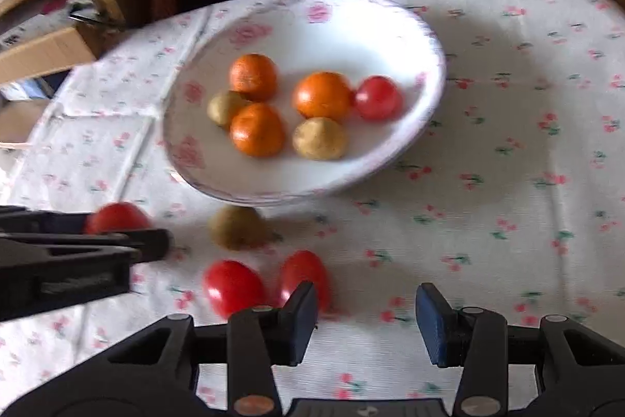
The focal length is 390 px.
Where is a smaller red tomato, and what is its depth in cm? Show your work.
Pixel: (302, 266)
Edge pixels: (278, 280), (328, 280)
Apparent size = 328 - 278 = 50 px
Physical size ≈ 2.5 cm
Distance from the camera = focal length * physical size / apparent size = 390 * 2.5 / 50 = 19.5 cm
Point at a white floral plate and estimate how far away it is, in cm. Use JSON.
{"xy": [353, 35], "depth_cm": 26.5}
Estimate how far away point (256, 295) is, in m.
0.177
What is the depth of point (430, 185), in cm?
21.5
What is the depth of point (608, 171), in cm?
20.2
